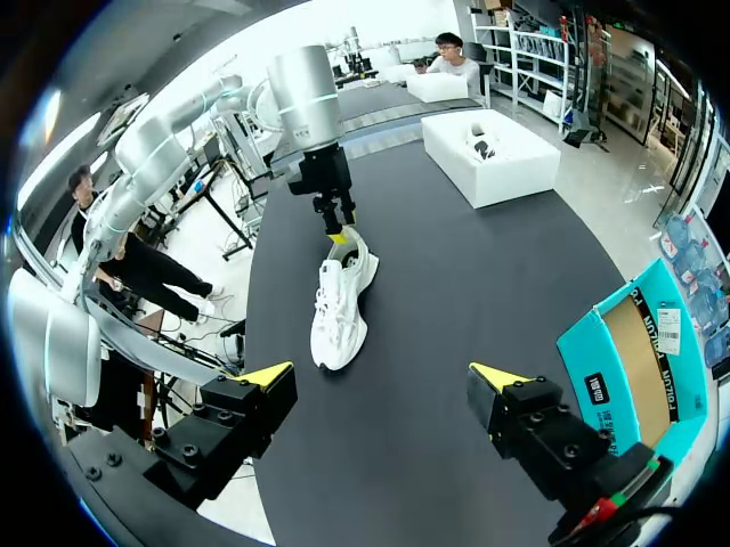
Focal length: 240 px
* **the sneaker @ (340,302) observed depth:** 0.433 m.
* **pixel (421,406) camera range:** 0.379 m.
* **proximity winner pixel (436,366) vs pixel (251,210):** Pixel (436,366).
